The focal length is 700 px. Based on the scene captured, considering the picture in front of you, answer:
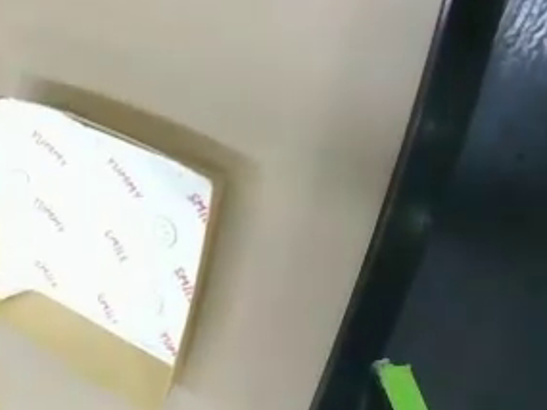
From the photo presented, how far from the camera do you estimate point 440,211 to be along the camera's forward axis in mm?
277

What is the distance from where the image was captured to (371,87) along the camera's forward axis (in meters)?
0.279

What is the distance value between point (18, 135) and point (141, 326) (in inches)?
4.84

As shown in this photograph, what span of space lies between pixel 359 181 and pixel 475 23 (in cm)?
8.4

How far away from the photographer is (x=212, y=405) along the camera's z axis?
368mm

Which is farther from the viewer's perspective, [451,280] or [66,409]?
[66,409]

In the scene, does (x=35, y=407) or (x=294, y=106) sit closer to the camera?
(x=294, y=106)

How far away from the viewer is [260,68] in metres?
0.295

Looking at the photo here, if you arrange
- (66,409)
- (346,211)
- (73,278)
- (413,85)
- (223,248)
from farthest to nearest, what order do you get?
1. (66,409)
2. (73,278)
3. (223,248)
4. (346,211)
5. (413,85)

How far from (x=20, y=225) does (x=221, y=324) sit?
12.5cm

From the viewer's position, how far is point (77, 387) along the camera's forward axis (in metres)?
0.411

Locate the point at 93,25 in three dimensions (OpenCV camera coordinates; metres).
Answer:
(-0.086, -0.088, 0.323)

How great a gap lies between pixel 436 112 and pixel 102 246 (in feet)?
0.638

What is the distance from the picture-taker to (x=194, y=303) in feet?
1.129

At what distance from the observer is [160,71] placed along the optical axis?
1.037 feet

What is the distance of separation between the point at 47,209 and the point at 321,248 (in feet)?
0.500

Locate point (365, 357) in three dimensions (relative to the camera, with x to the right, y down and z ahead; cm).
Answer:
(4.2, 6.7, 30.3)

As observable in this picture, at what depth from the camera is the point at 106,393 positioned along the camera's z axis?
40.1 centimetres

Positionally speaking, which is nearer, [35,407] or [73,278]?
[73,278]

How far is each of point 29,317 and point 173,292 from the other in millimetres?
100

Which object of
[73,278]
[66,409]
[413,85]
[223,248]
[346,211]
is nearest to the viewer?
[413,85]

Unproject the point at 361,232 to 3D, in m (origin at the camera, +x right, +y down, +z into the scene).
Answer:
(0.038, 0.012, 0.301)

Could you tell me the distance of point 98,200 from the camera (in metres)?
0.347
